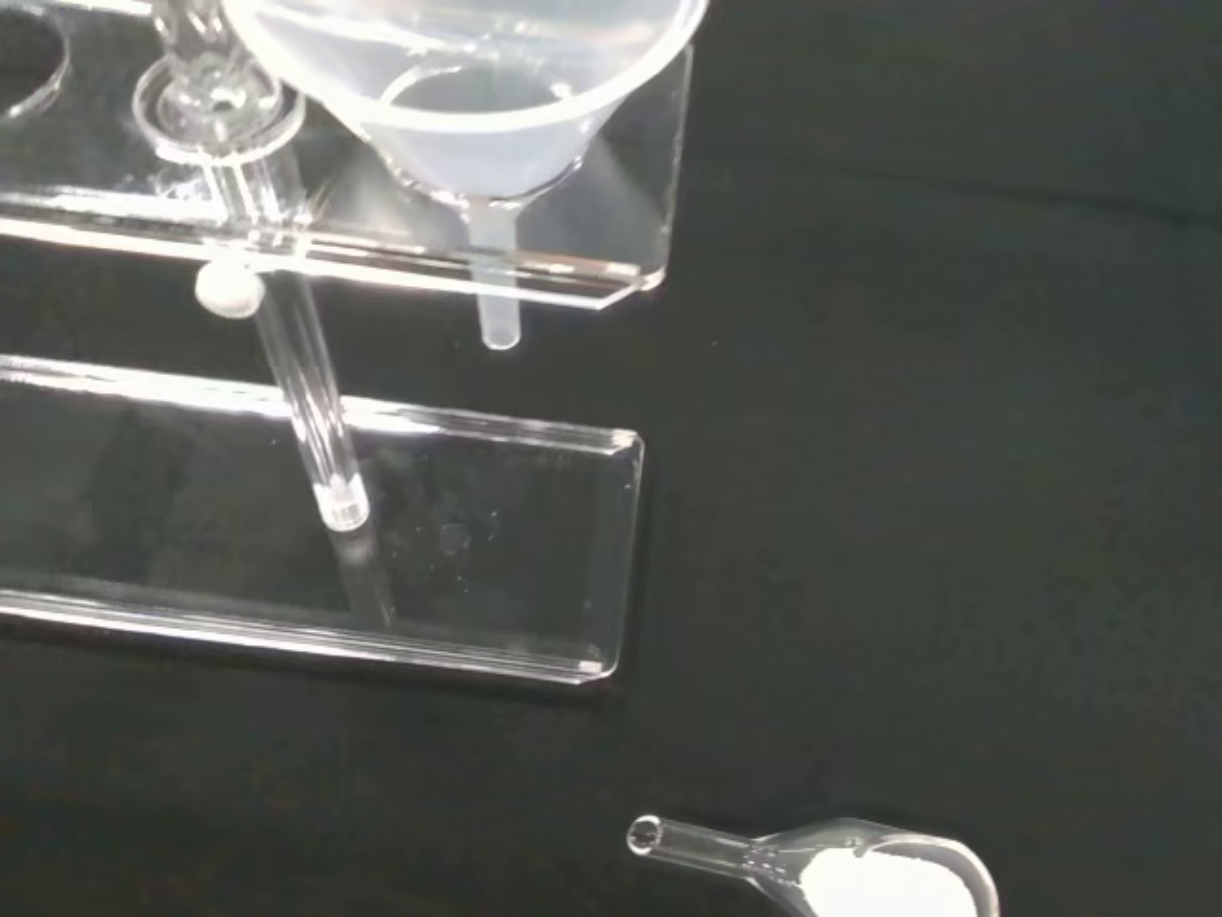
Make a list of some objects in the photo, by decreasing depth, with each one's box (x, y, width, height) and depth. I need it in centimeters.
- clear acrylic funnel stand: [0, 0, 691, 684], 40.5 cm
- glass weighing funnel: [626, 816, 375, 101], 34.3 cm
- glass weighing funnel: [223, 0, 485, 350], 20.5 cm

